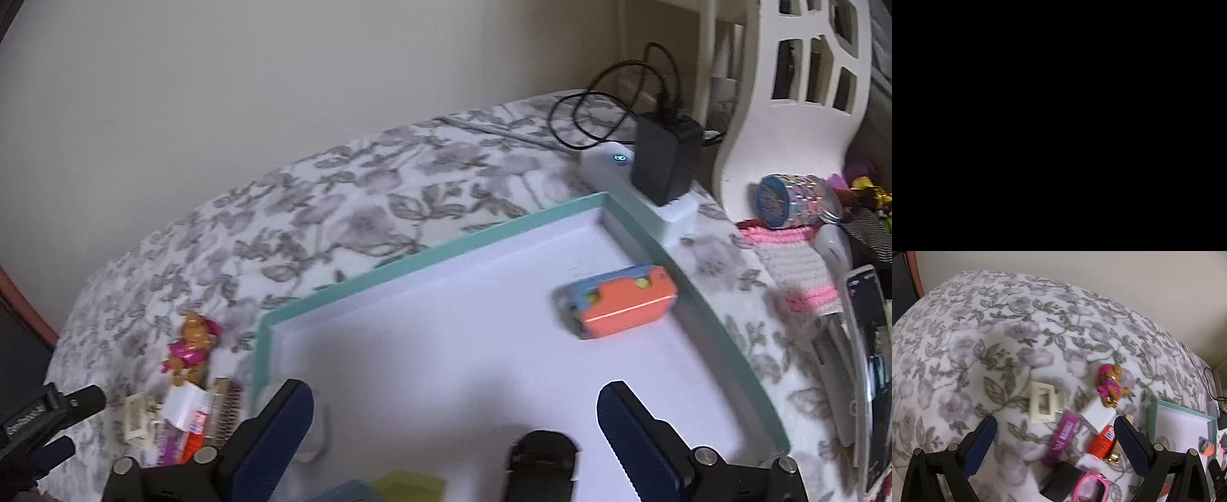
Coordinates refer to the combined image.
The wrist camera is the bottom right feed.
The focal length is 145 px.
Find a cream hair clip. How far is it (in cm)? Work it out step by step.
Position in the image: (1044, 404)
Edges: (1045, 422), (1047, 384)
Span in the image = √((1047 − 1045)² + (422 − 384)²) = 38 px
Physical span ≈ 5.3 cm
Distance from the camera = focal length × physical span / span in the image = 145 × 5.3 / 38 = 20.2 cm
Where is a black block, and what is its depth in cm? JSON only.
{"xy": [1061, 483], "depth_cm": 13.0}
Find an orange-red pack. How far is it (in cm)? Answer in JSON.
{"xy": [1102, 443], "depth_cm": 17.6}
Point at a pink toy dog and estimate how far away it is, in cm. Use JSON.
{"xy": [1109, 385], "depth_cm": 19.2}
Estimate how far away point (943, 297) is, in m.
0.344
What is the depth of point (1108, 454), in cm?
17.4
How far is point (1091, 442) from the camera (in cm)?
18.5
